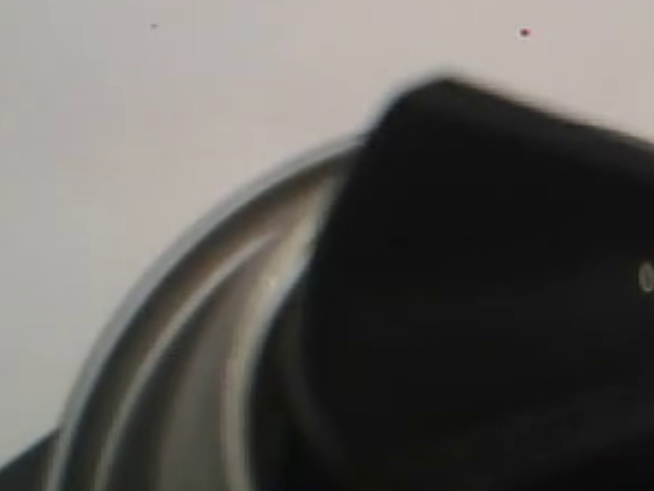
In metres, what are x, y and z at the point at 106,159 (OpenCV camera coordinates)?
(-0.047, -0.019, 0.241)

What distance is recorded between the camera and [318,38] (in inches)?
9.81

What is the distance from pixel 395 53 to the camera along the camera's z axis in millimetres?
246

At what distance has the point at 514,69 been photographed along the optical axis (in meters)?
0.242

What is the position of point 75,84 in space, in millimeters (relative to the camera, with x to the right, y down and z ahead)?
(-55, -36, 249)

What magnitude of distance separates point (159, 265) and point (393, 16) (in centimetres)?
8.0

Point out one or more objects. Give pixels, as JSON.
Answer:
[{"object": "silver dome", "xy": [126, 459]}, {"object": "black nozzle", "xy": [536, 329]}]

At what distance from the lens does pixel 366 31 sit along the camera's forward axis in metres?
0.249

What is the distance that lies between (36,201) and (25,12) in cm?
4.8

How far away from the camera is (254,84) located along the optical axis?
246mm

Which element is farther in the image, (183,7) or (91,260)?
(183,7)

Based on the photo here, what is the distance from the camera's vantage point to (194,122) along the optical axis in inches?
9.57

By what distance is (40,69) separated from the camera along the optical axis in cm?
25.1

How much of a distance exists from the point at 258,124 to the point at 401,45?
0.123 ft

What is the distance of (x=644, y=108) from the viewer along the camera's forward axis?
9.28 inches

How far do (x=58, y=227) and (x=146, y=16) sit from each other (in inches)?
2.12
